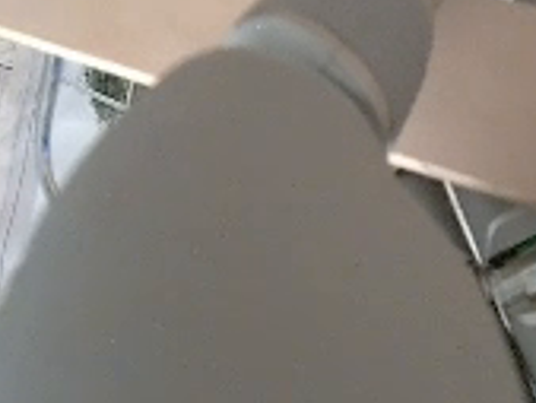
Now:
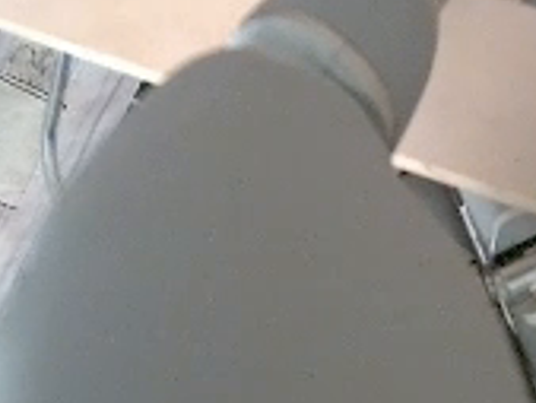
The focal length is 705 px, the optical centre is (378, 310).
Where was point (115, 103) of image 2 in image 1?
out of view
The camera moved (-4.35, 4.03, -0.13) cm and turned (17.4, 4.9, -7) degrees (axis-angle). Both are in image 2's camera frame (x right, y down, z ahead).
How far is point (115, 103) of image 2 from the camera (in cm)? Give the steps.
Match in image 1: out of view, so can't triangulate
Depth ≈ 69.2 cm
